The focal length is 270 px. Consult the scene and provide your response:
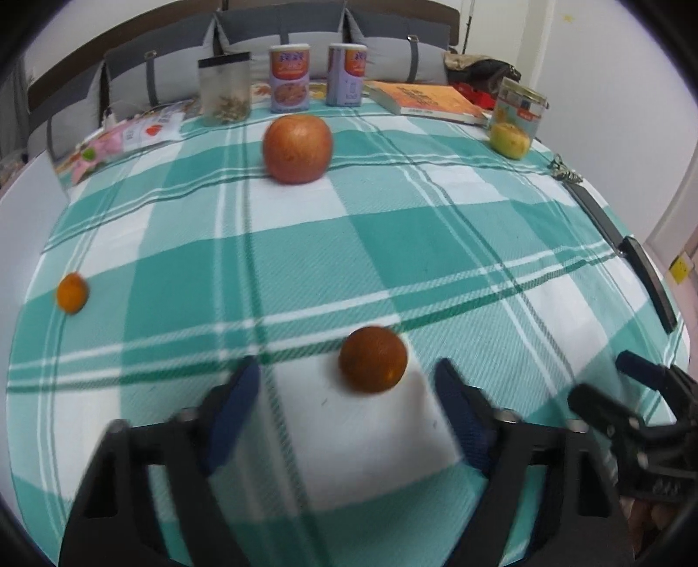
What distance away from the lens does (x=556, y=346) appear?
0.462 ft

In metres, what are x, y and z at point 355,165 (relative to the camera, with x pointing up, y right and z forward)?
(0.123, 0.009, 0.249)

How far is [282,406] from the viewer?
11.5 centimetres

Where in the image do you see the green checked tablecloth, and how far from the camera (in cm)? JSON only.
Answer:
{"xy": [393, 244], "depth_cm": 18.4}

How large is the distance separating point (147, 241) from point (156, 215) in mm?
36

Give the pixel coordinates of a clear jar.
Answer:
(224, 89)

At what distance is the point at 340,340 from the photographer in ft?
0.454

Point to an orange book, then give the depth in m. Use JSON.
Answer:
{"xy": [427, 102], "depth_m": 0.389}

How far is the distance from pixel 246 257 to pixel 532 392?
7.77 inches

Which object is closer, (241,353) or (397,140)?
(241,353)

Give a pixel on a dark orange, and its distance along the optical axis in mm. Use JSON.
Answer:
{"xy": [372, 359], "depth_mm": 107}

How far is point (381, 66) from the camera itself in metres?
0.921

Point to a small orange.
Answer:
(71, 292)

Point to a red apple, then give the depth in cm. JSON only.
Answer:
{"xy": [297, 148], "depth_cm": 19.3}

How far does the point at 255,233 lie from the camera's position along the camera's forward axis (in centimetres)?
18.2

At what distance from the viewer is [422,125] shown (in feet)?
1.164

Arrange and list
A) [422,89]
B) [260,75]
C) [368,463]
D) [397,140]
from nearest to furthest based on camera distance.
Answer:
[368,463] → [397,140] → [422,89] → [260,75]

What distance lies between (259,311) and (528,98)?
1.639ft

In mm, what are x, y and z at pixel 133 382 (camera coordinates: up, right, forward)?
(-52, -119, 109)

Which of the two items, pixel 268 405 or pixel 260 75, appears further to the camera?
pixel 260 75

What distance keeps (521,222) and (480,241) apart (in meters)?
0.076

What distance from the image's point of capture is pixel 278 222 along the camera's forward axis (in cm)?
19.0

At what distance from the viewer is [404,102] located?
1.215 feet
